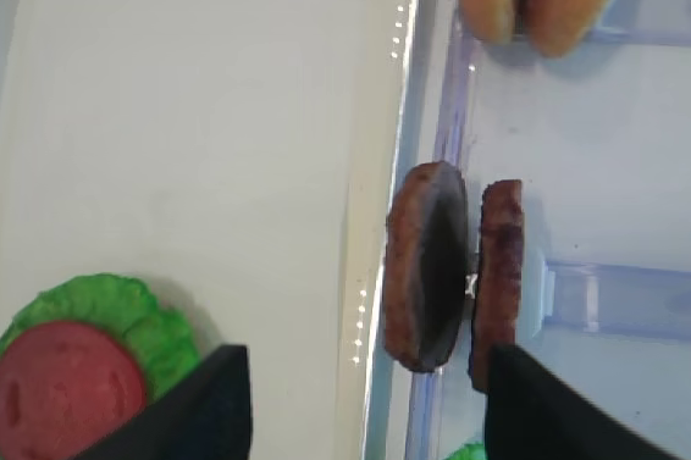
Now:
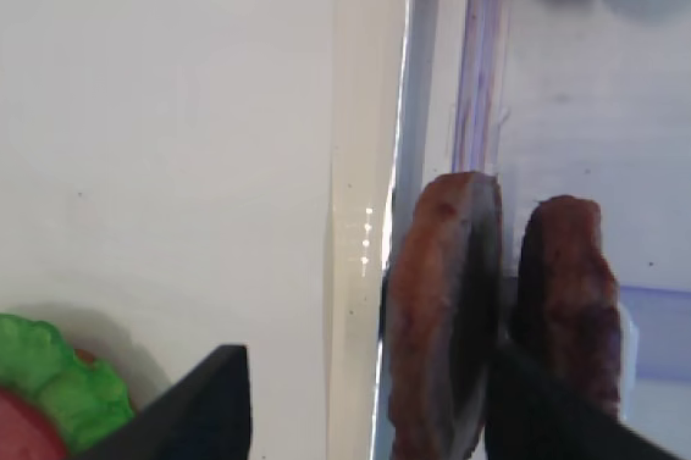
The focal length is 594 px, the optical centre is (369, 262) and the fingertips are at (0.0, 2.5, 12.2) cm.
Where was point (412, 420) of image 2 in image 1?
[396, 306]
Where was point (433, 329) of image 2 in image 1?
[411, 242]
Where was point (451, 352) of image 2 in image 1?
[422, 262]
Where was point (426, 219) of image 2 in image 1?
[410, 183]
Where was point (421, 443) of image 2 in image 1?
[402, 322]
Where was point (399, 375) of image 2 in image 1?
[389, 275]
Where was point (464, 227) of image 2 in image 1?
[434, 188]
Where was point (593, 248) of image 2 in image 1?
[512, 199]
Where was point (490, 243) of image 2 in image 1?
[456, 216]
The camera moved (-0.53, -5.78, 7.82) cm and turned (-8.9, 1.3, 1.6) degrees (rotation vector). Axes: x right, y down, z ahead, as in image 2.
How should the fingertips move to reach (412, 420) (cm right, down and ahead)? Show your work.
Same point in image 1: (396, 306)
Lens distortion: small
With the camera's turn undone = (396, 306) rotated by (8.9, -1.3, -1.6) degrees = (382, 213)
Parallax in y = 213 - 420 = -207 px
Pixels from centre = 213 - 262 = -49 px
Depth = (focal length * move down - pixels from centre * move ahead) / parallax = (594 * (-5.78) - (-49) * 7.82) / (-207) = (-3433.32 - (-383.18)) / (-207) = -3050.14 / (-207) = 14.7 cm
Right of the camera = (x - centre x) * depth / focal length = (412 - 369) * 14.7 / 594 = 1.1 cm
Down from the camera = (y - centre y) * depth / focal length = (420 - 262) * 14.7 / 594 = 3.9 cm
Offset = (right, down, depth) - fingertips = (1.1, 3.9, 14.7) - (0.0, 2.5, 12.2) = (1.1, 1.4, 2.5) cm
Is that point where the fingertips would close? no
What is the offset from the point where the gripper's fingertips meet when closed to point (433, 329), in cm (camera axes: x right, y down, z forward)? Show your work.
Same point in image 1: (411, 242)
Lens distortion: small
With the camera's turn undone = (411, 242) rotated by (8.9, -1.3, -1.6) degrees = (396, 147)
Parallax in y = 147 - 329 = -182 px
Pixels from centre = 147 - 262 = -115 px
Depth = (focal length * move down - pixels from centre * move ahead) / parallax = (594 * (-5.78) - (-115) * 7.82) / (-182) = (-3433.32 - (-899.3)) / (-182) = -2534.02 / (-182) = 13.9 cm
Right of the camera = (x - centre x) * depth / focal length = (433 - 369) * 13.9 / 594 = 1.5 cm
Down from the camera = (y - centre y) * depth / focal length = (329 - 262) * 13.9 / 594 = 1.6 cm
Offset = (right, down, depth) - fingertips = (1.5, 1.6, 13.9) - (0.0, 2.5, 12.2) = (1.5, -0.9, 1.7) cm
Is that point where the fingertips would close? no
